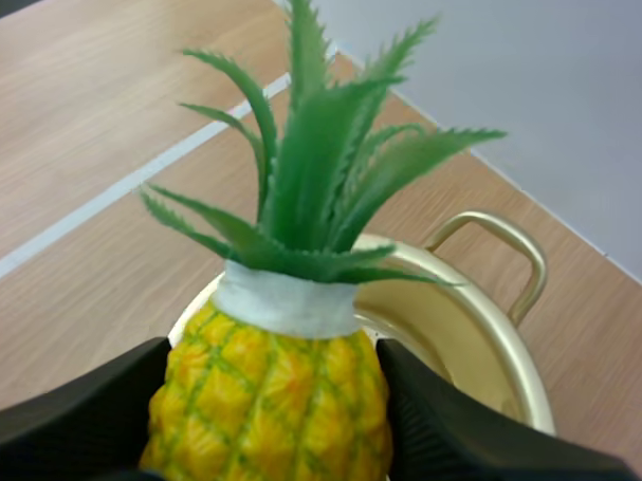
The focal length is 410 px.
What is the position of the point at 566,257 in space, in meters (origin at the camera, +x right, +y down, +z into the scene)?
(0.166, 0.011, 0.274)

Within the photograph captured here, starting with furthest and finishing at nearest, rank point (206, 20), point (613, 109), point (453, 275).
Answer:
point (206, 20)
point (613, 109)
point (453, 275)

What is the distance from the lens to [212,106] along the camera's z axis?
0.321 metres

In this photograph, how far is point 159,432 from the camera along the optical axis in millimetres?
89

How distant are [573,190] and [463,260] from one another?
82 mm

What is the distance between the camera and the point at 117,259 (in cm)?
26.5

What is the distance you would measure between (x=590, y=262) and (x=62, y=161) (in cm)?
37.6

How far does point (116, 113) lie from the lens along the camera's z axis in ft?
1.036

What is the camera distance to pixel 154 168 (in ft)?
0.969

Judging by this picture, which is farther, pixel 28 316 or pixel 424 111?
pixel 424 111

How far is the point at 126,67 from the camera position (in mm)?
337

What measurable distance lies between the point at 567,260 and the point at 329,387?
0.817 feet

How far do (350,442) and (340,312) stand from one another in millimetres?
28

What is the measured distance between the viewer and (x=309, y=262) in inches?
3.51

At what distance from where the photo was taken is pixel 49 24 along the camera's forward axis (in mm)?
354

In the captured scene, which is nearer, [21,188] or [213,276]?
[213,276]

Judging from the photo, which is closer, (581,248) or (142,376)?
(142,376)

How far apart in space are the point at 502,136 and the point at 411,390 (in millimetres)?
226

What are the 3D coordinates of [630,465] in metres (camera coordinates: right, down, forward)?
(0.169, 0.123, 0.221)

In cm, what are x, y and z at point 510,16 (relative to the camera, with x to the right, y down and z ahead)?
(10.2, -12.0, 21.9)

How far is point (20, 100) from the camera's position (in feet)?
1.040

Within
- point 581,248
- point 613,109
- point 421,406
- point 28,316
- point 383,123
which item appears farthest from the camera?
point 383,123

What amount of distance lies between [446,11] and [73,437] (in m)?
0.275
